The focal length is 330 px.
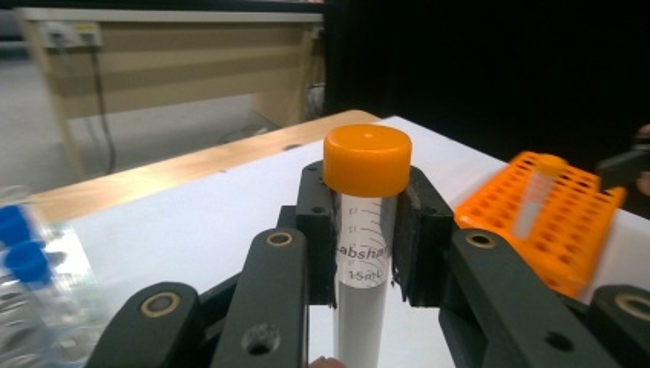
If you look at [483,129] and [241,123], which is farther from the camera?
[241,123]

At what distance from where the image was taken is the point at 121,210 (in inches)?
14.13

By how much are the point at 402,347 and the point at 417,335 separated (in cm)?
1.9

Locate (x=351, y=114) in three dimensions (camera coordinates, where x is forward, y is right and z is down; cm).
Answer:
(72.7, 5.9, -15.2)

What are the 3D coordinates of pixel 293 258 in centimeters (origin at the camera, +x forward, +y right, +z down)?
(6.7, -0.6, 1.5)

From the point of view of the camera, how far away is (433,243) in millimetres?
80

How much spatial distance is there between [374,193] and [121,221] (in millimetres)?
345

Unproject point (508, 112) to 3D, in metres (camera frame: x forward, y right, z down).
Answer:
(1.041, 0.577, -0.225)

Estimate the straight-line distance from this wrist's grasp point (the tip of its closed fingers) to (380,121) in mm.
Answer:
571

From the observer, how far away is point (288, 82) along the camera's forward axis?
6.186 feet

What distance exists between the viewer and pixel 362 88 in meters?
1.518

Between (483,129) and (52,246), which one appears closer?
(52,246)

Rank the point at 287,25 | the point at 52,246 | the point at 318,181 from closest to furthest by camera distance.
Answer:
the point at 318,181 < the point at 52,246 < the point at 287,25

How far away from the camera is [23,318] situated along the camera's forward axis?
0.572ft

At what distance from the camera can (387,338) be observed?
26.8 cm

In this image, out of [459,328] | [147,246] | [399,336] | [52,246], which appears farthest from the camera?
[147,246]

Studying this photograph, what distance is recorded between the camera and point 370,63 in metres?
1.465

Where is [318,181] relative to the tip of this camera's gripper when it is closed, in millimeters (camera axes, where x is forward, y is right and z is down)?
(-15, -12, -3)

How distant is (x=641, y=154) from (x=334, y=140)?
305 millimetres

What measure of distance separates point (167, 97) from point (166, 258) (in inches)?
54.66

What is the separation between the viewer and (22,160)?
5.236ft

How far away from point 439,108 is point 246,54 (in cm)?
97.2

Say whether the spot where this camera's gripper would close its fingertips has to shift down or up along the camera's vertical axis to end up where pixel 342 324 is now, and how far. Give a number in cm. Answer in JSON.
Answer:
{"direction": "down", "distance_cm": 4.4}

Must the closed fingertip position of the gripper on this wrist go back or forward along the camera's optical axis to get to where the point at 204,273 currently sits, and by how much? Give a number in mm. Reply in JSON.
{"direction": "forward", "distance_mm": 188}

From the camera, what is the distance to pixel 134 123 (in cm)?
202.9

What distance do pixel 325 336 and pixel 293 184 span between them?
0.712 feet
